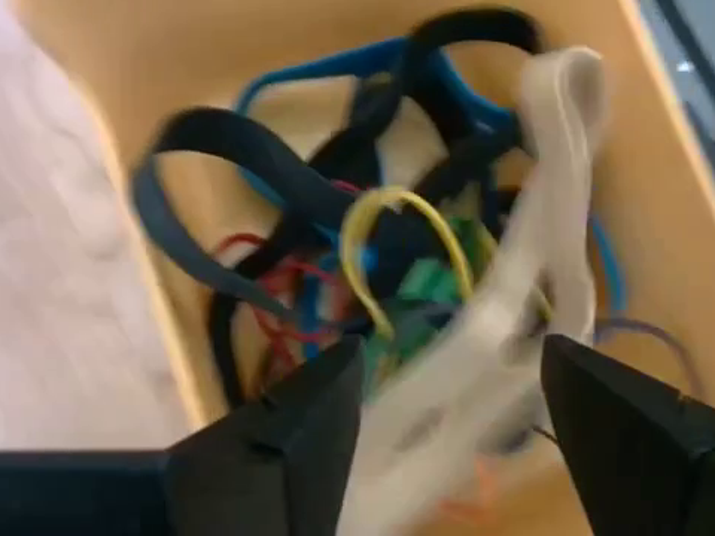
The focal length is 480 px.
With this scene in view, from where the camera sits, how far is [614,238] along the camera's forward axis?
0.143m

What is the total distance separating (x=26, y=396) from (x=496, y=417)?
0.149 metres

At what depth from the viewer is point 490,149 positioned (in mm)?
145

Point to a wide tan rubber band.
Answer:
[544,194]

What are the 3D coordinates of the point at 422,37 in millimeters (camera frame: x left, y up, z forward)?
(-21, 75, 155)

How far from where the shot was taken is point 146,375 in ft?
0.555

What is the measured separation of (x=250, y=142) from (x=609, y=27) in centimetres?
10.4

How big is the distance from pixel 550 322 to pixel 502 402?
0.027 metres

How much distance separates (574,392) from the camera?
0.085 metres

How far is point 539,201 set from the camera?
0.426 ft

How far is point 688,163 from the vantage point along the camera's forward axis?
0.383 ft

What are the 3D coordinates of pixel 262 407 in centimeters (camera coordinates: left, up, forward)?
(1.4, -2.0, 7.2)

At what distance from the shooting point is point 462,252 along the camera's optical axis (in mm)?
157

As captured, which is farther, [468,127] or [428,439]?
[468,127]

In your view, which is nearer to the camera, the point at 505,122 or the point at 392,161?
the point at 505,122

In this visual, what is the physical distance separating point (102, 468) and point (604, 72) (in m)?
0.145

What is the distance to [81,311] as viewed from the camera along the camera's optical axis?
0.171 meters

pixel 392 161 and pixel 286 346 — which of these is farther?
pixel 392 161
